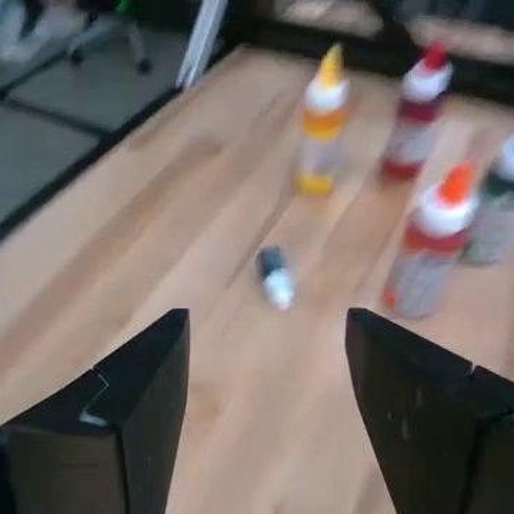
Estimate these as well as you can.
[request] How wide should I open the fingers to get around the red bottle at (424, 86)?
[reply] Roughly 1.2 in
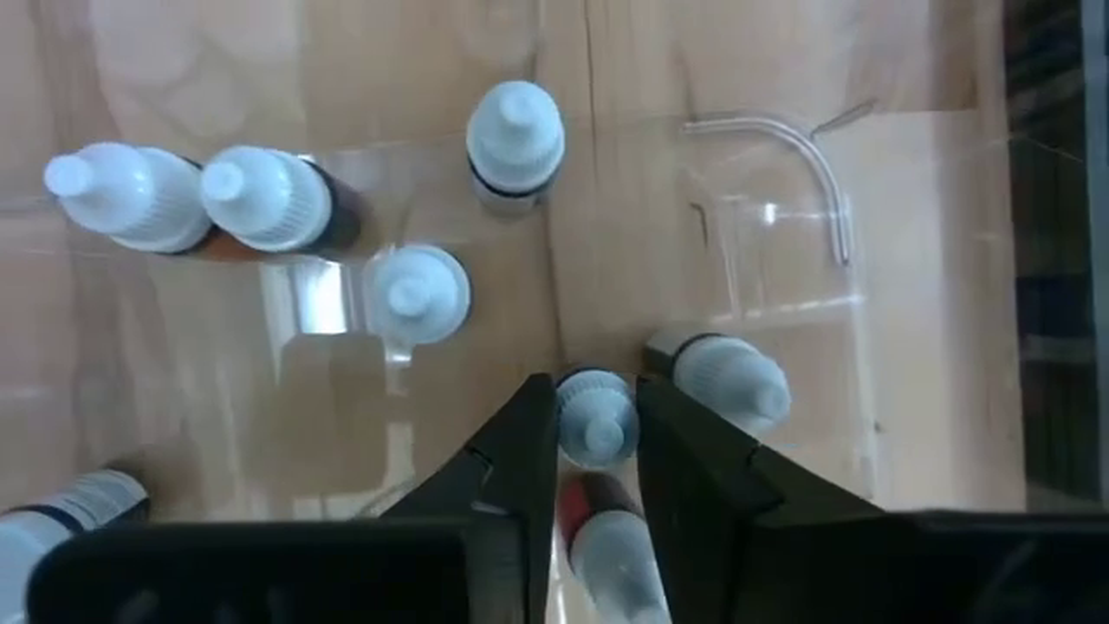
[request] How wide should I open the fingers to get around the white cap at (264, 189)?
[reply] Roughly 0.8 in
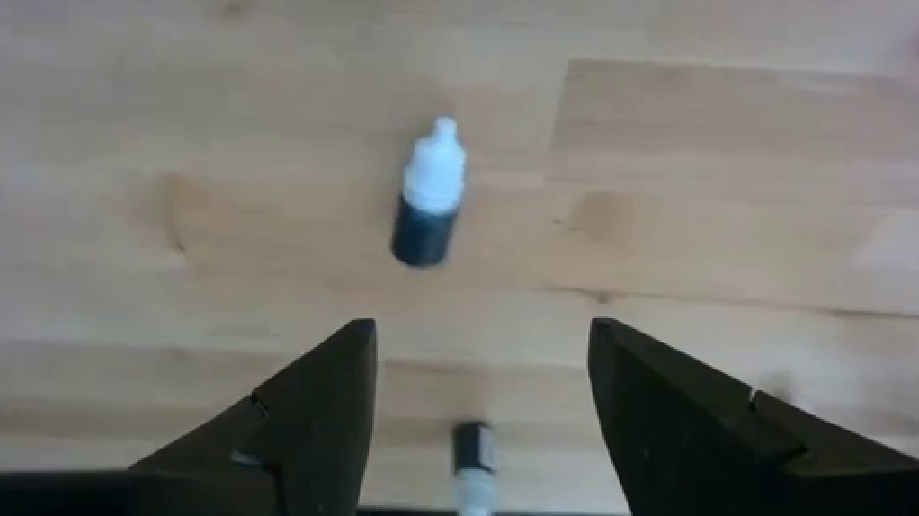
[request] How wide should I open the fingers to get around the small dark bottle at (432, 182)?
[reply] Roughly 0.7 in
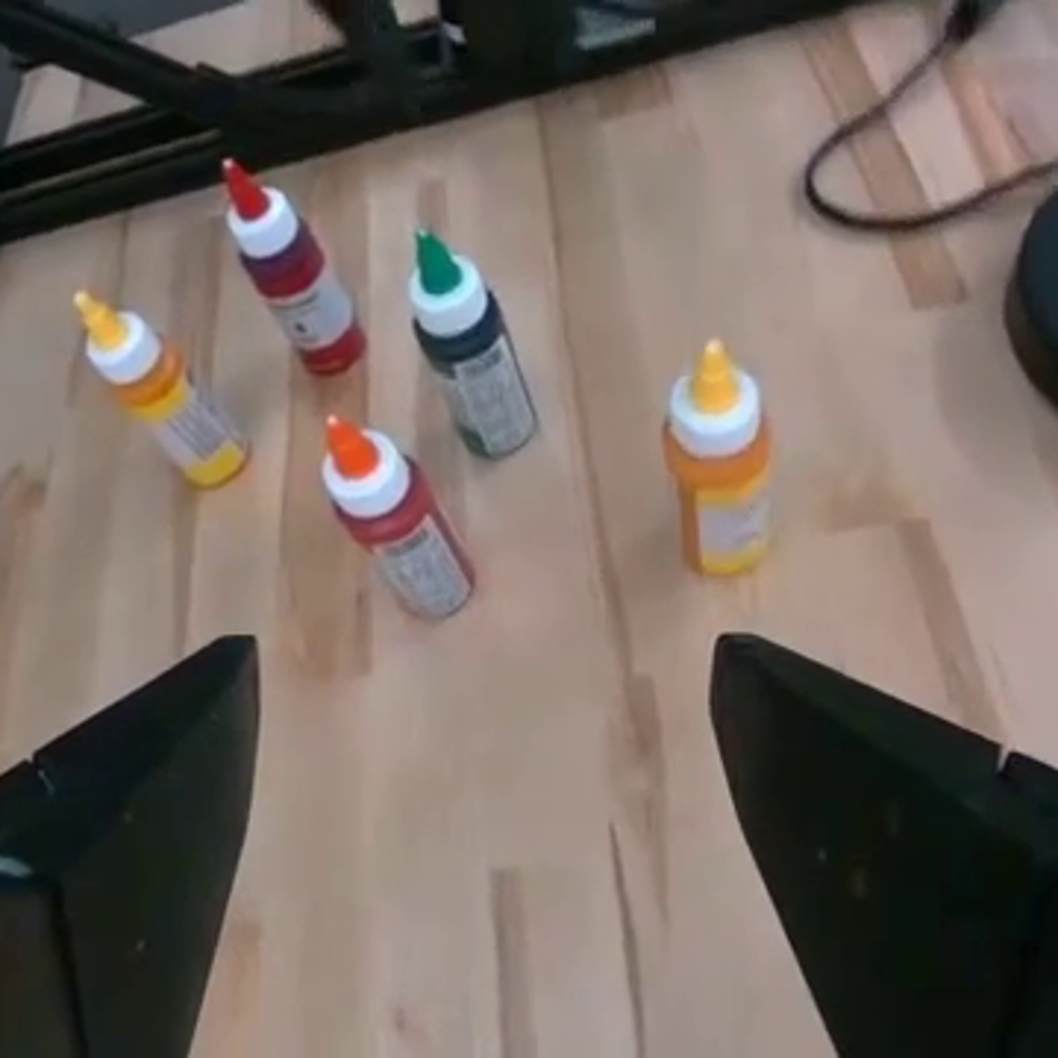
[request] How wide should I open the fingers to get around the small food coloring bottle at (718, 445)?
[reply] Roughly 1.3 in
